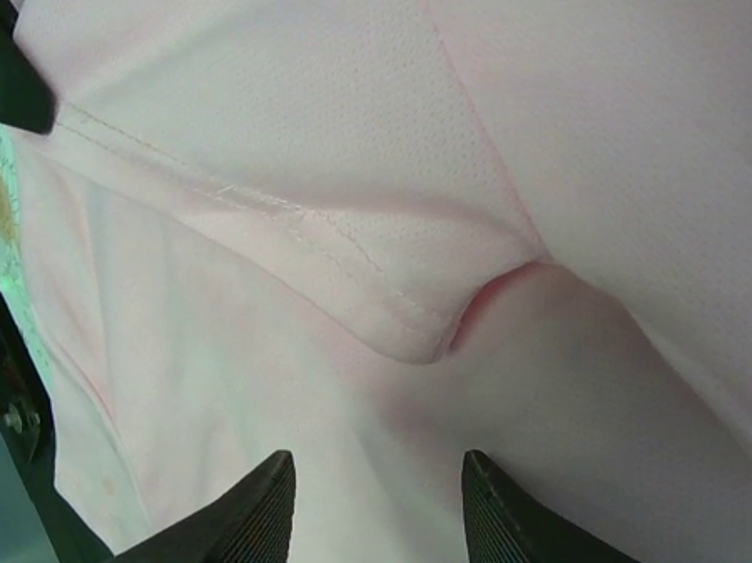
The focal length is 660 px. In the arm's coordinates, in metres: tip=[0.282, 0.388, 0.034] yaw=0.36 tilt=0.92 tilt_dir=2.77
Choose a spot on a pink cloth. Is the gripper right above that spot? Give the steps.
Pink cloth: pixel (380, 223)
Where the gripper would land: (425, 443)
Error right in the picture ≈ -0.012 m
Error up in the picture ≈ 0.053 m
Picture right, in the arm's axes = (cos(yaw), sin(yaw)) = (cos(0.36), sin(0.36)) = (0.936, 0.352)
Picture up, in the arm's axes = (-sin(yaw), cos(yaw)) = (-0.352, 0.936)
Move = error right × picture right + error up × picture up = -0.012 × (0.936, 0.352) + 0.053 × (-0.352, 0.936) = (-0.030, 0.045) m
Goal = tip + move = (0.282, 0.388) + (-0.030, 0.045) = (0.252, 0.433) m
Distance to move = √((-0.030)² + 0.045²) = 0.054 m
Lined up (within 0.02 m)? 0.054 ≥ 0.02, so no
